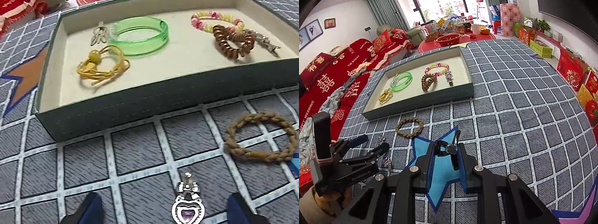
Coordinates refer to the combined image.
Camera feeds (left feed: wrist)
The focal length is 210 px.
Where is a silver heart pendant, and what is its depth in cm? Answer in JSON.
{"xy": [188, 210], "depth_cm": 11.7}
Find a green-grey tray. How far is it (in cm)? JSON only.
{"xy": [185, 81], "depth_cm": 13.8}
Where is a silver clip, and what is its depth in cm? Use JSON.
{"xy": [262, 40], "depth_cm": 21.3}
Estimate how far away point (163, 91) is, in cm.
14.0
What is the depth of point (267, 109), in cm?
16.0
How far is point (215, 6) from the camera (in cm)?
28.5
